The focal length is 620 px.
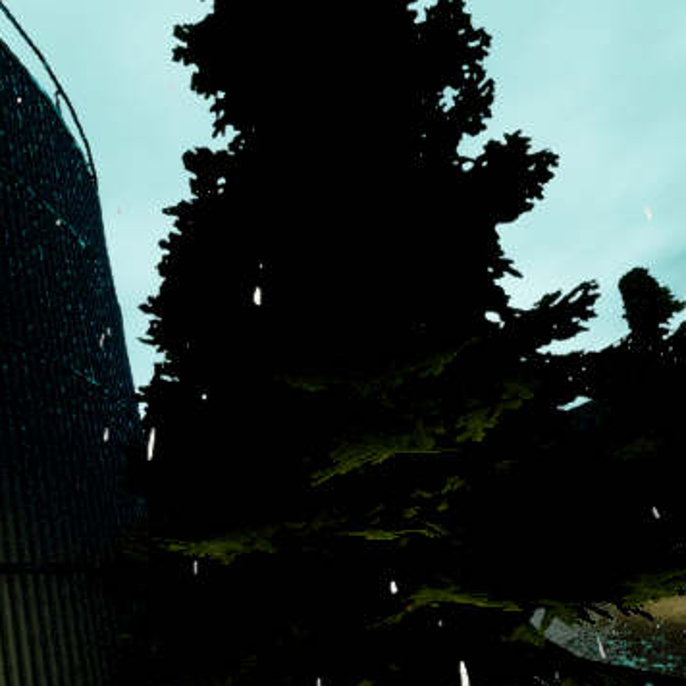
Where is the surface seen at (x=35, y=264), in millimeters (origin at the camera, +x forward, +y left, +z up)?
(9464, 4725, 1127)

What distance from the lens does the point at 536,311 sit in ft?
22.0

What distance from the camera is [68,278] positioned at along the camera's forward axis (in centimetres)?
1038

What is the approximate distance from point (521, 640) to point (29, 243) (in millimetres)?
8759

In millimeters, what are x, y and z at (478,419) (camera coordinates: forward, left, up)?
(6629, -1428, -860)

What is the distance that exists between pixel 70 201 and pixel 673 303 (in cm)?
2638

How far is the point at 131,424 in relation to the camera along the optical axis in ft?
36.5

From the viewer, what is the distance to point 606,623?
661 inches

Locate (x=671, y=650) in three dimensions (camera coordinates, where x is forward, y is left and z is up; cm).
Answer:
(1166, -641, -606)

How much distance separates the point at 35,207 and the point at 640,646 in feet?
47.1

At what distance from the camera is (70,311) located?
9.99 metres

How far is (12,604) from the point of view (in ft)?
20.4

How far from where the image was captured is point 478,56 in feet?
32.2

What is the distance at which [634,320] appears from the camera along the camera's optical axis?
102ft

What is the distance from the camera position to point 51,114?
489 inches
